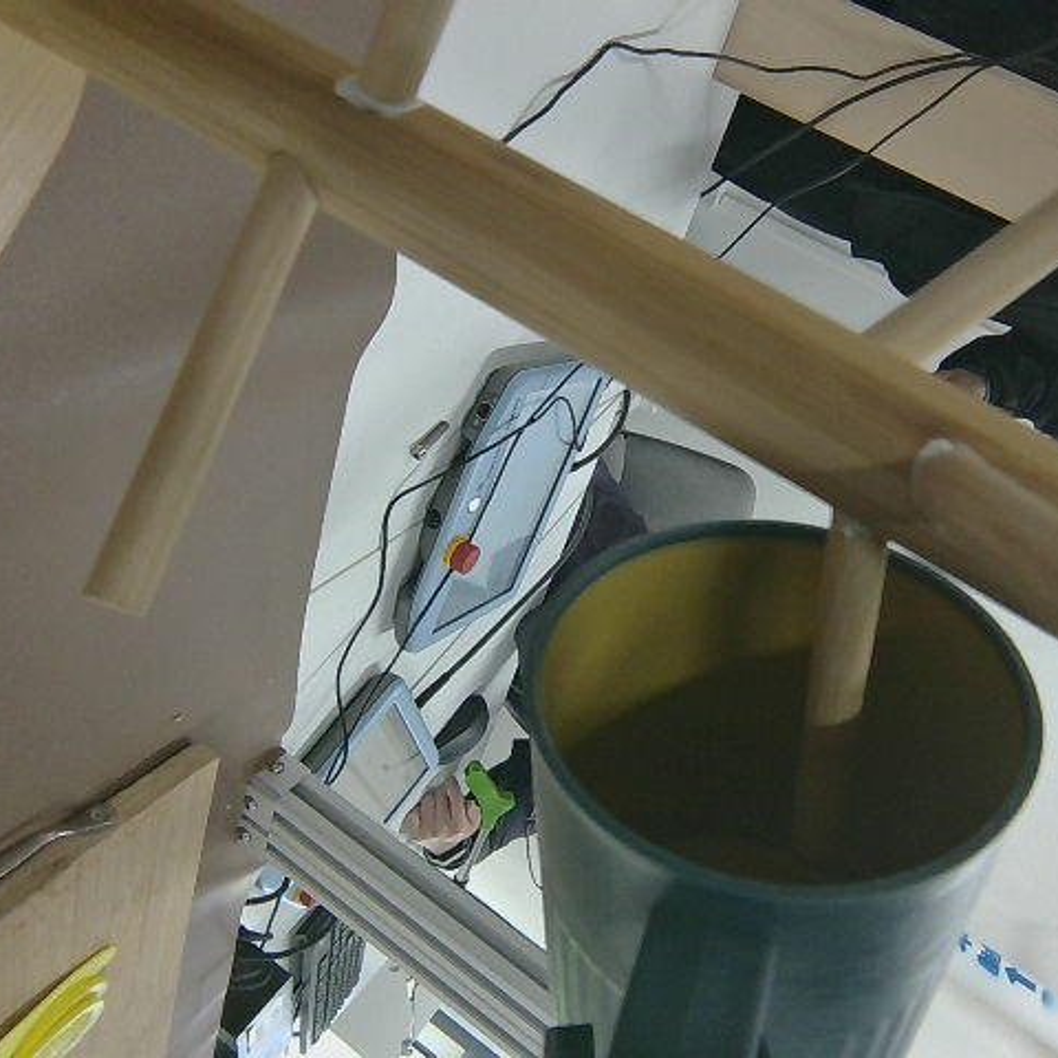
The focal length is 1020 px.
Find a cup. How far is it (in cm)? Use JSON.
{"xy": [699, 942], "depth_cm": 12.7}
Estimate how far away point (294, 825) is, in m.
0.612
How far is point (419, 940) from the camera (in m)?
0.591
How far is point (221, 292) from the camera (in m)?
0.170
